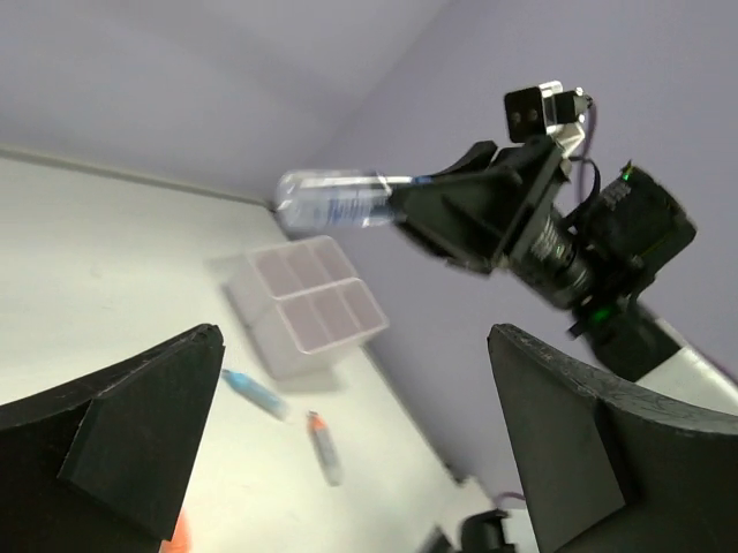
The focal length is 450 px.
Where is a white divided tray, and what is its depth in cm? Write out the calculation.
Position in the image: (314, 327)
Endpoints: (259, 348), (379, 308)
Size in pixels = √((379 − 259)² + (348 − 308)²) = 126 px
Actual size ≈ 19.8 cm
Distance from the camera = focal length × actual size ÷ size in pixels = 450 × 19.8 ÷ 126 = 70.7 cm
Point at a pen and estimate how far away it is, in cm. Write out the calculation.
Position in the image: (318, 431)
Endpoints: (312, 412), (337, 485)
Size in pixels = √((337 − 312)² + (485 − 412)²) = 77 px
Actual size ≈ 10.5 cm
Distance from the camera = focal length × actual size ÷ size in pixels = 450 × 10.5 ÷ 77 = 61.4 cm
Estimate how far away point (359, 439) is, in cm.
69.6
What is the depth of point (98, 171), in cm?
69.0
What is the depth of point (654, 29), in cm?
68.7
